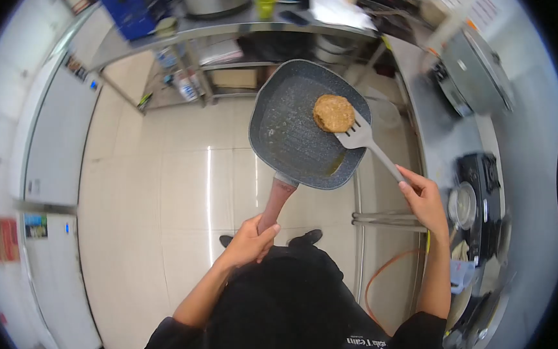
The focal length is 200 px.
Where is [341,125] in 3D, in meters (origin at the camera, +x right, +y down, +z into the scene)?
(0.127, -0.099, 0.378)

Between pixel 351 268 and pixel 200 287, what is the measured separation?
4.878ft

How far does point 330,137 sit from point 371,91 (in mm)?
1726

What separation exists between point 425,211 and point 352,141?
0.203 metres

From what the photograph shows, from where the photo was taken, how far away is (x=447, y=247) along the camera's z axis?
0.798 ft

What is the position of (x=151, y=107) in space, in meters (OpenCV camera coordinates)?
(-1.209, -0.653, 1.526)

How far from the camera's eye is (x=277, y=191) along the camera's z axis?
1.251ft

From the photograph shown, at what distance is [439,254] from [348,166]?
270 mm

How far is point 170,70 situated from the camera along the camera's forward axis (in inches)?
60.16

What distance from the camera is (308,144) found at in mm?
417

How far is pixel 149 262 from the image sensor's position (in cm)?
124.2

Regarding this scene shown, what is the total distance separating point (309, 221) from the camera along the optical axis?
58.14 inches

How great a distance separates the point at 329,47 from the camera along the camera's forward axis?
1.000 m

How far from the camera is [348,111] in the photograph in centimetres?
37.6

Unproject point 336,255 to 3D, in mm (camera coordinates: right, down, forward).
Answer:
(470, 650, 1468)

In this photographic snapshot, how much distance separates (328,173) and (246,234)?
0.714 feet

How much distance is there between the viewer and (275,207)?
379 millimetres
